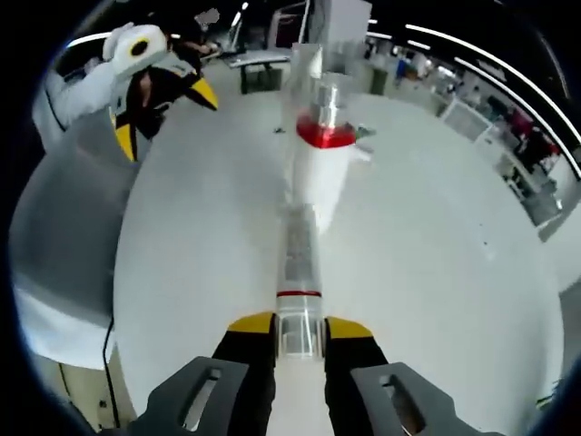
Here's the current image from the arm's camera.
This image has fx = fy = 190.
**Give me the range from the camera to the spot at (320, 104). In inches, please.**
4.4 inches

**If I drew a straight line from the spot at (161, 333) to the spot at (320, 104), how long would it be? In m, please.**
0.253 metres

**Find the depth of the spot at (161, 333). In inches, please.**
5.4 inches

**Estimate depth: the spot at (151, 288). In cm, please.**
16.2 centimetres

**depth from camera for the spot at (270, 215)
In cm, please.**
23.4 centimetres

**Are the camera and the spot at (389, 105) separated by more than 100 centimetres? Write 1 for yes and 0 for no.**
0

